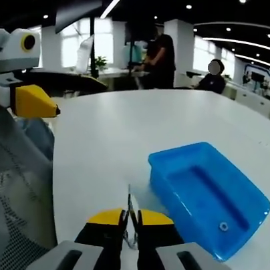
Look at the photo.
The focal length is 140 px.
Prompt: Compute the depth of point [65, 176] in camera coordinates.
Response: Close to 21.7 cm.

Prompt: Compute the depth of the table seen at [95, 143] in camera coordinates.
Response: Close to 31.3 cm.

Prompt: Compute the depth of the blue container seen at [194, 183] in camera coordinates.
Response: Close to 21.2 cm.

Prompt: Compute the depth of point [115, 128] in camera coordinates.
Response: Close to 38.0 cm.

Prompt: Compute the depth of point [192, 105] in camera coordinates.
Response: Close to 61.0 cm.

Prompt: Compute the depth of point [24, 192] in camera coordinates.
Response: Close to 15.3 cm.

